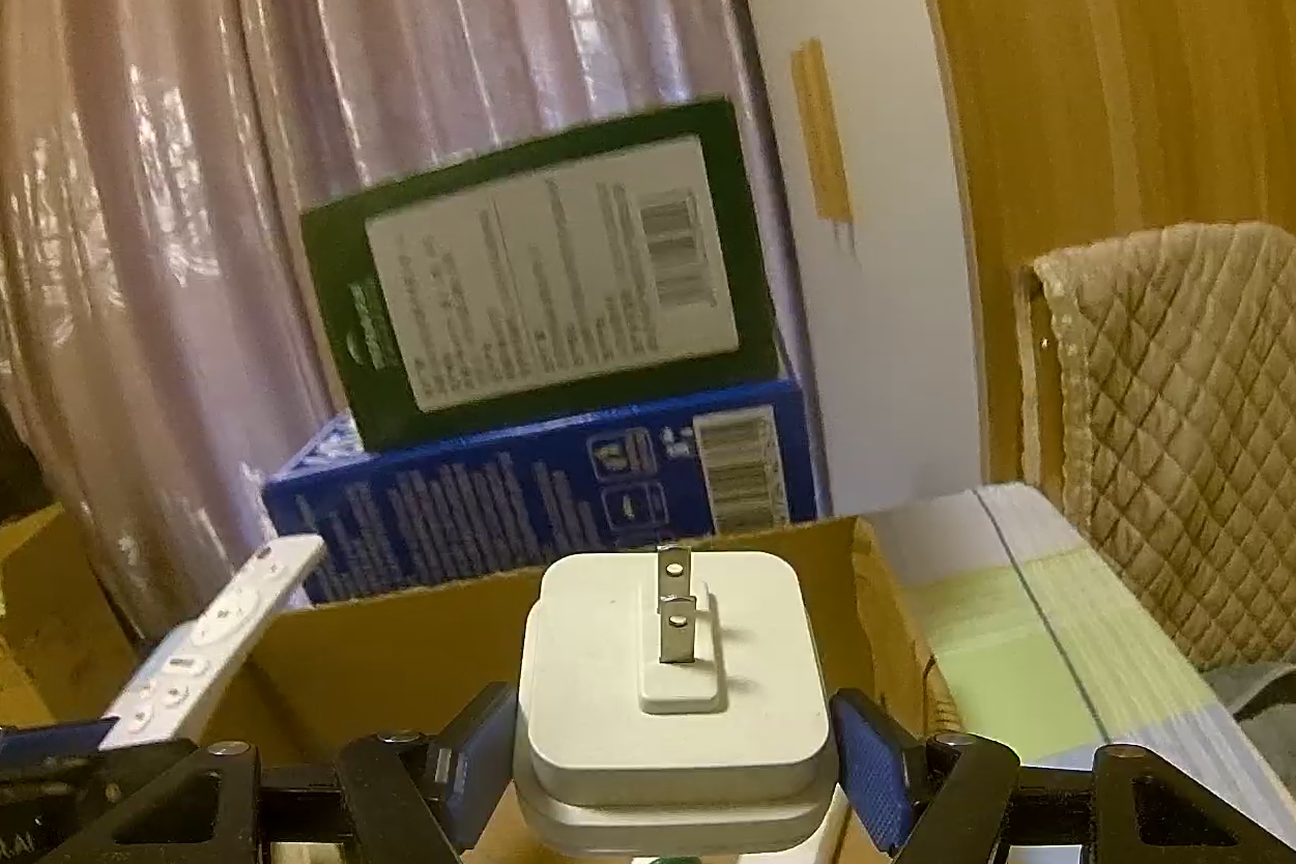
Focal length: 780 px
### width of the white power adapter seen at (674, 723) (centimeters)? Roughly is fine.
Approx. 5 cm.

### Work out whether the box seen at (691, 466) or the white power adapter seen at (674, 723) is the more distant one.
The box.

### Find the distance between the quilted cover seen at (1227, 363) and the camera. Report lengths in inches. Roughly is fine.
Approx. 19 in.

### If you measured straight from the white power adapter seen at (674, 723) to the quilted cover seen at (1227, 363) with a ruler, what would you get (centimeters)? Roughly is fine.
Approx. 58 cm.

